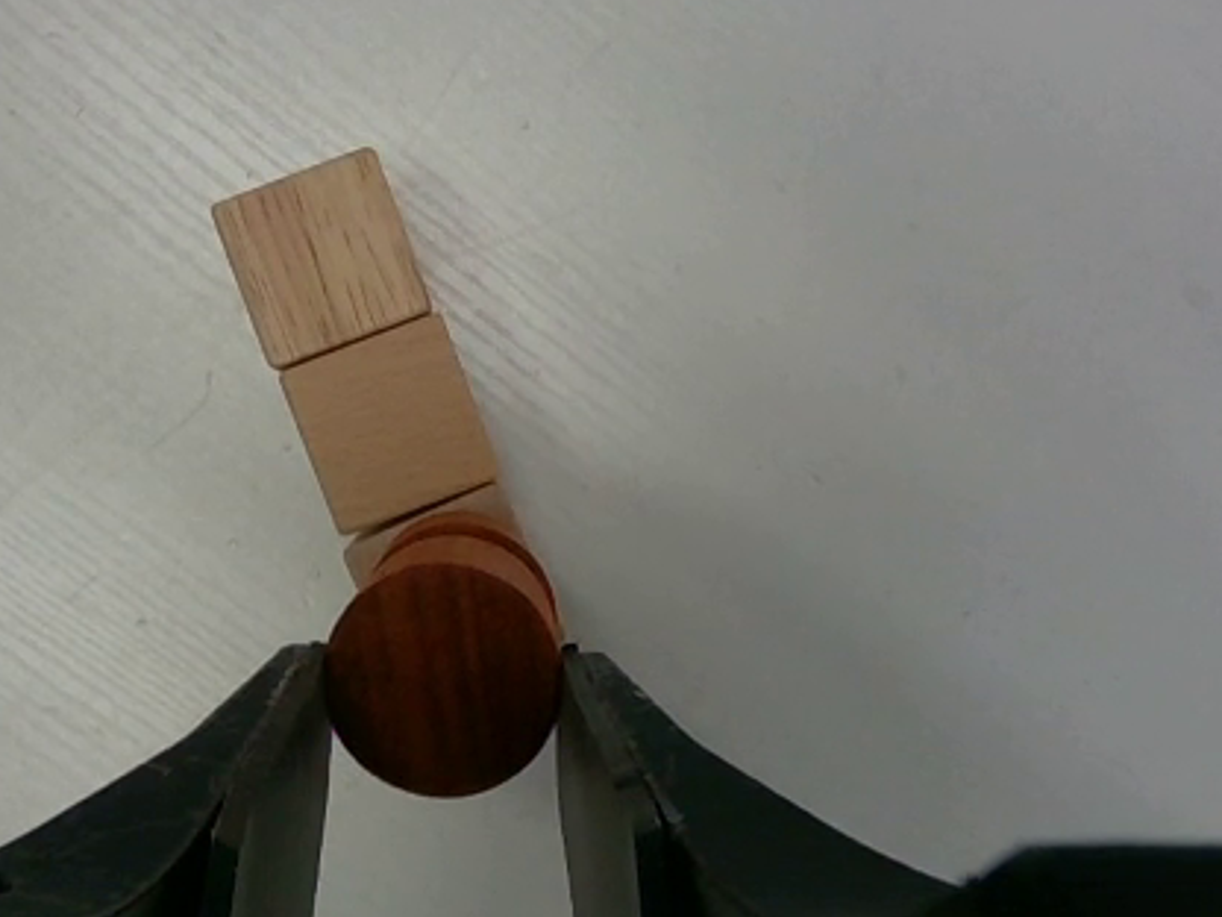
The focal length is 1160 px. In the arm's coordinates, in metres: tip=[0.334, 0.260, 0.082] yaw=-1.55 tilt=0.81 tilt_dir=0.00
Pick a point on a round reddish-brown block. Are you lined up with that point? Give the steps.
Round reddish-brown block: at (442, 665)
Where the gripper would land if lowered straight down: (439, 674)
Offset right in the picture: about 0.000 m
Offset up in the picture: about 0.003 m
Picture right, in the arm's axes = (cos(yaw), sin(yaw)) = (cos(-1.55), sin(-1.55)) = (0.021, -1.000)
Picture up, in the arm's axes = (-sin(yaw), cos(yaw)) = (1.000, 0.021)
Move = offset right * picture right + offset up * picture up = 0.000 * (0.021, -1.000) + 0.003 * (1.000, 0.021) = (0.003, 0.000) m
New position = tip + move = (0.334, 0.260) + (0.003, 0.000) = (0.337, 0.260) m
Length of the move = sqrt(0.003^2 + 0.000^2) = 0.003 m
Lined up (within 0.02 m)? 0.003 < 0.02, so yes
